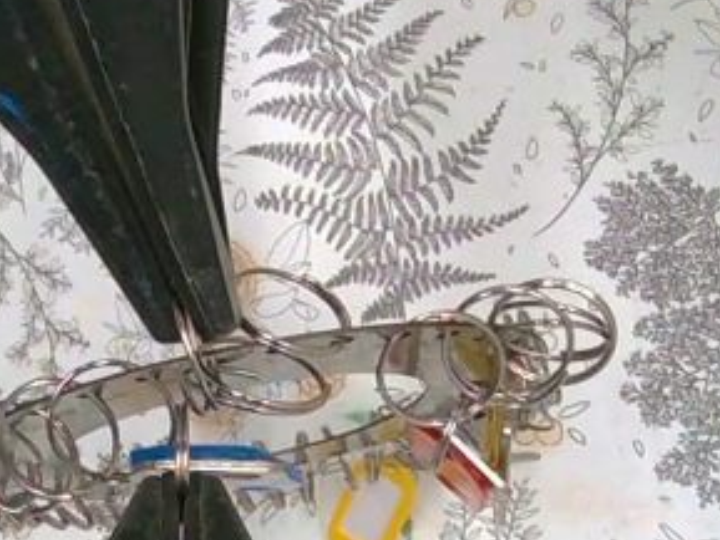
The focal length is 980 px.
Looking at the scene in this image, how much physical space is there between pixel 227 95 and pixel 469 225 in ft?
0.36

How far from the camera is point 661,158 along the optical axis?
37.0 centimetres

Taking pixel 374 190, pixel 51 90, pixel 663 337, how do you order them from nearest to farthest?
pixel 51 90, pixel 663 337, pixel 374 190

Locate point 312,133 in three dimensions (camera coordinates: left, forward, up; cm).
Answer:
(1.9, 38.9, 5.3)

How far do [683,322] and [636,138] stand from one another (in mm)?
70

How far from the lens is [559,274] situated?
0.36m

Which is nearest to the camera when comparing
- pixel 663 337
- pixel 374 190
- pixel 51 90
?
pixel 51 90

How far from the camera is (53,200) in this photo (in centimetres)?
39.3

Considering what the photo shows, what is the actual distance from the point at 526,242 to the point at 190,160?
0.25 m

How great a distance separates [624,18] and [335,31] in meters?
0.11

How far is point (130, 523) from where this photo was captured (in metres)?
0.11

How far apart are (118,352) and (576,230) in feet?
0.57

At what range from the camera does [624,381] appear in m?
0.34

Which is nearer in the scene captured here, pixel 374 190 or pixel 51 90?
pixel 51 90

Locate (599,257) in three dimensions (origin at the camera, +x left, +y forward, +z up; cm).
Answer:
(-8.1, 36.0, 0.3)

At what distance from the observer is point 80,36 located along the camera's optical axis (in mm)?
118

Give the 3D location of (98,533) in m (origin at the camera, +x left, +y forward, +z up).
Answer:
(0.096, 0.344, -0.097)

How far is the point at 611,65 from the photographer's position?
0.38m

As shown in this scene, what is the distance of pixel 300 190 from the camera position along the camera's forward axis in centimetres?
38.1

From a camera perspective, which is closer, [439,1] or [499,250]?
[499,250]

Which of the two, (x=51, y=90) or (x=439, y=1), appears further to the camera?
(x=439, y=1)

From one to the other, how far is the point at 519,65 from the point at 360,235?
0.286ft

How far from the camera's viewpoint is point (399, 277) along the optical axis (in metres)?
0.36
